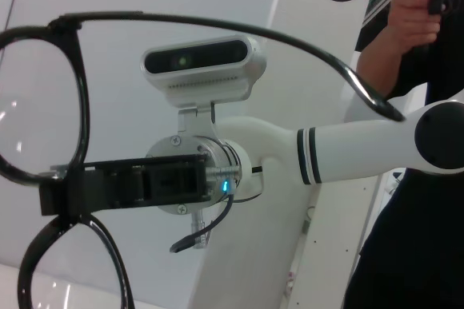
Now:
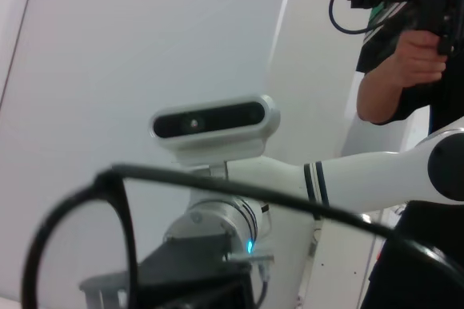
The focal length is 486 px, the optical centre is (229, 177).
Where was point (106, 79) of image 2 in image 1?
[101, 45]
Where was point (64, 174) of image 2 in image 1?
[57, 141]
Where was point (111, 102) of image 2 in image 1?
[105, 69]
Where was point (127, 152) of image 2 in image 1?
[121, 121]
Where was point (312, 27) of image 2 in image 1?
[312, 2]
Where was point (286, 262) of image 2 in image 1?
[280, 238]
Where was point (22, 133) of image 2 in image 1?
[15, 98]
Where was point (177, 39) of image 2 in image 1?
[173, 6]
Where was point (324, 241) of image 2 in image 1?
[317, 219]
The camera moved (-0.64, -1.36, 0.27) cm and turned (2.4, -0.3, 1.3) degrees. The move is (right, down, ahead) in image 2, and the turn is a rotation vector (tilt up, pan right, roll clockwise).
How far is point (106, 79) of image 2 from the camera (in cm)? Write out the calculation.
In image 1: (101, 45)
Lens distortion: small
With the camera's turn undone = (101, 45) rotated by (-2.4, 0.3, -1.3) degrees = (102, 70)
Shift in y = 70 − 79 = -9 px, too small to triangulate
Depth ≈ 76.6 cm
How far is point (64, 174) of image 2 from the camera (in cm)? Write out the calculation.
In image 1: (57, 141)
Lens distortion: small
With the camera's turn undone = (57, 141) rotated by (-2.4, 0.3, -1.3) degrees = (60, 165)
Shift in y = 165 − 174 = -9 px, too small to triangulate
Depth ≈ 75.6 cm
